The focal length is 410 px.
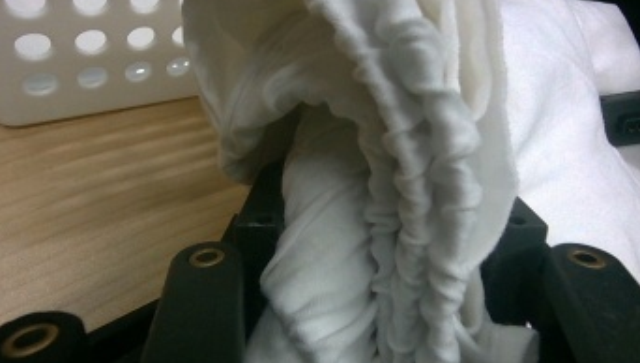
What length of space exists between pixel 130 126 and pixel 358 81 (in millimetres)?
120

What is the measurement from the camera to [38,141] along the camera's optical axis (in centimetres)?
14.1

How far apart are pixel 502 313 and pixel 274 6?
74 mm

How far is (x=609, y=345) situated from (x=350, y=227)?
42 mm

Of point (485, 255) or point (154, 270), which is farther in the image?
point (154, 270)

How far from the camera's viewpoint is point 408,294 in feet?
0.223

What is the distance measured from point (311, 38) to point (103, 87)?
102 millimetres

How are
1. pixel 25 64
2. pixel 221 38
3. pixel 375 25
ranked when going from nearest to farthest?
pixel 375 25 → pixel 221 38 → pixel 25 64

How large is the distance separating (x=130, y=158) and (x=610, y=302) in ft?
0.487

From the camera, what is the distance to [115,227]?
136 millimetres

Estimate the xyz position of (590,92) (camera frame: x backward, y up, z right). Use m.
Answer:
(-0.147, 0.033, 0.101)

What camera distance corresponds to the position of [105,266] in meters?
0.128

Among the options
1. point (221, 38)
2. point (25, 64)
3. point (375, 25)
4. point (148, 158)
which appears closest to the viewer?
point (375, 25)

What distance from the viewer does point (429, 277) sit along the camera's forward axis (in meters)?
0.066

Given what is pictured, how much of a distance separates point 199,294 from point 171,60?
0.113 m

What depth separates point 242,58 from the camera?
0.086 m

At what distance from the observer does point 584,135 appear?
0.137m

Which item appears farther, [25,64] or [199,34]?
[25,64]

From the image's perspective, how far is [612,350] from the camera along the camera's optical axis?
1.98 inches

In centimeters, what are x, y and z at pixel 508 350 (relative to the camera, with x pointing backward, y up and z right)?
(-6.7, -2.8, 3.1)

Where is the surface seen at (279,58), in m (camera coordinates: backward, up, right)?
(-0.079, 0.024, -0.008)

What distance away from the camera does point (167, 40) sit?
141 millimetres

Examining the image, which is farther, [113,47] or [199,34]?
[113,47]
